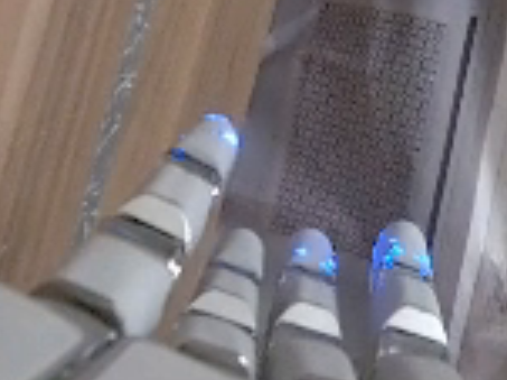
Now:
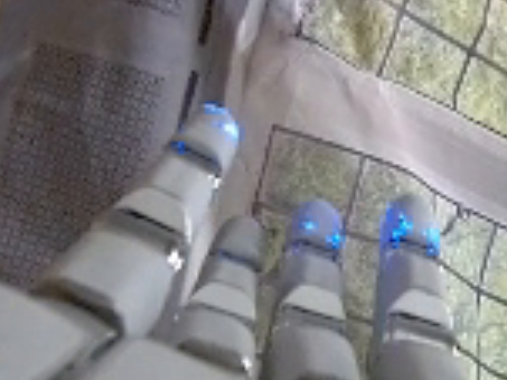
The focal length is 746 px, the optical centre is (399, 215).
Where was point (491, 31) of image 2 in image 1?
out of view
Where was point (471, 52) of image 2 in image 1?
out of view
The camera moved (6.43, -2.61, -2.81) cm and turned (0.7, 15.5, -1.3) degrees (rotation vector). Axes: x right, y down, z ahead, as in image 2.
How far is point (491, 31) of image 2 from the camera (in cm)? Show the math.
Match in image 1: out of view, so can't triangulate
Depth: about 61.3 cm
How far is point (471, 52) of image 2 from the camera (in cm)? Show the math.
Match in image 1: out of view, so can't triangulate
Depth: about 60.4 cm
